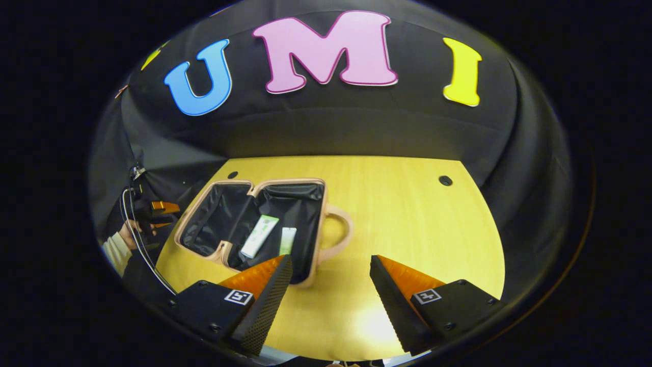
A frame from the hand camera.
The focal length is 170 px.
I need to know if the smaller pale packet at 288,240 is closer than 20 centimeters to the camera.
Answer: Nope.
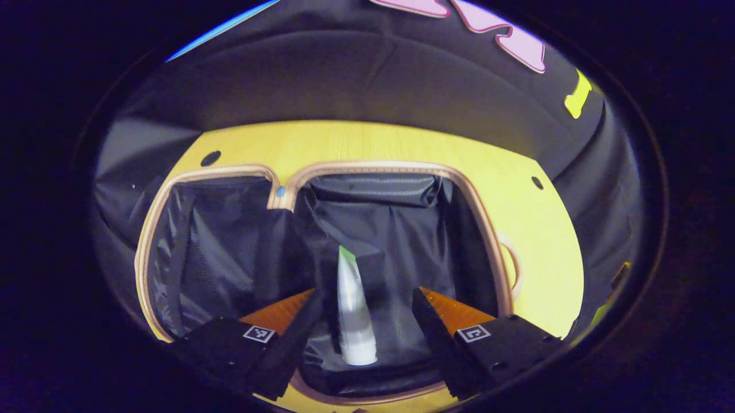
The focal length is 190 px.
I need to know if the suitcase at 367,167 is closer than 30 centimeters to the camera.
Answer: Yep.
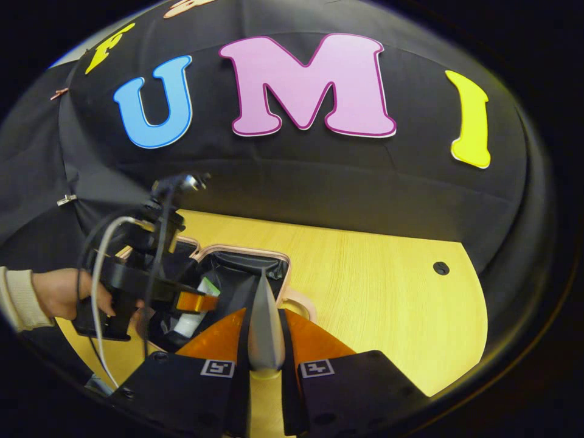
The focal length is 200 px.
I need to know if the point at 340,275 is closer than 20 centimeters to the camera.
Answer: Nope.
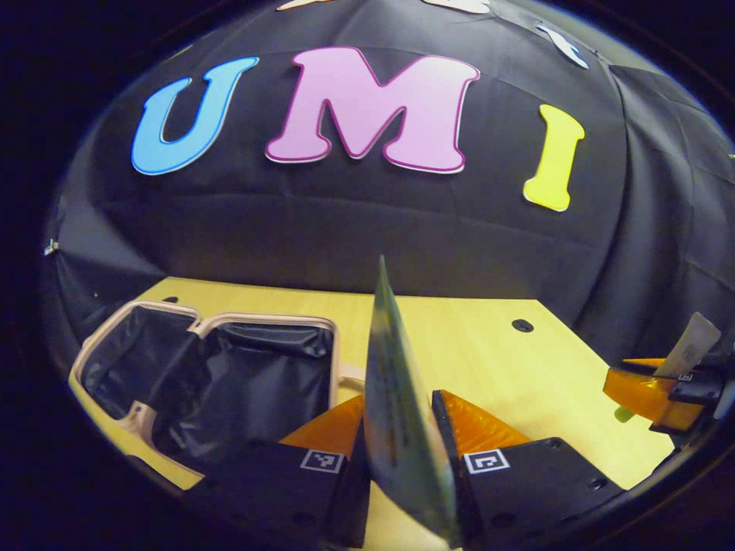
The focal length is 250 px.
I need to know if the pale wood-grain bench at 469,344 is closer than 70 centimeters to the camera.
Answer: Yep.
